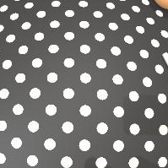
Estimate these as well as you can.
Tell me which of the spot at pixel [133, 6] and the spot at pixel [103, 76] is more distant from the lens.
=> the spot at pixel [133, 6]
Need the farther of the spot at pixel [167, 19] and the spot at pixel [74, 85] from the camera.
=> the spot at pixel [167, 19]
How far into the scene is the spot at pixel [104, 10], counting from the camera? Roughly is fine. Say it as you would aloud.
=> twenty-one centimetres
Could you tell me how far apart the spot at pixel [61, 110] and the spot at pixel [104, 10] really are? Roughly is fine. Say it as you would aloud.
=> thirteen centimetres
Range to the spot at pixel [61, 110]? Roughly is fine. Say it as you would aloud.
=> seventeen centimetres
